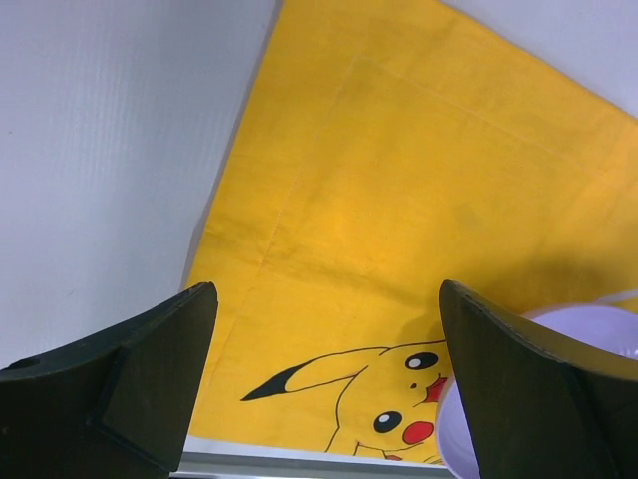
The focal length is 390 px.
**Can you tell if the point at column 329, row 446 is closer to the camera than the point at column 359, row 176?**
No

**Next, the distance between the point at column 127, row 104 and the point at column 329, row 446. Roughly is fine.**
35 cm

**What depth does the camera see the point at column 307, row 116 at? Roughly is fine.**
23 cm

